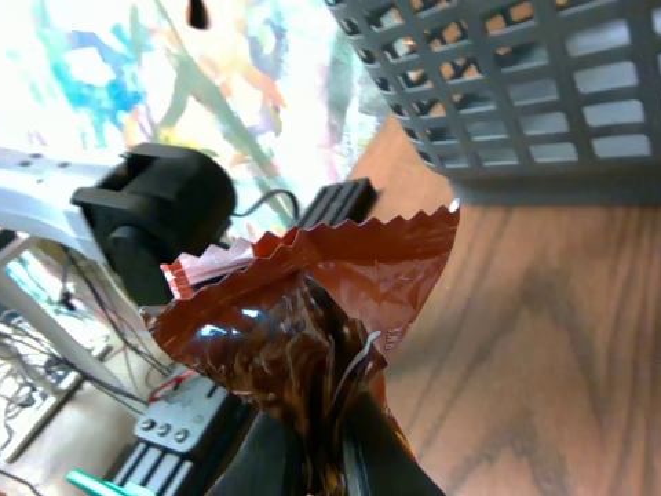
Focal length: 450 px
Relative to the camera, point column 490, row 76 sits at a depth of 0.266 m.
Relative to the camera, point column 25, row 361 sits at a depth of 2.159 m.
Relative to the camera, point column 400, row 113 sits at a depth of 0.346 m.
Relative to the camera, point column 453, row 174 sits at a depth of 0.357 m.
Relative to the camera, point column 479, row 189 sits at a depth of 0.359 m.
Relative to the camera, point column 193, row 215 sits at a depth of 0.266 m.
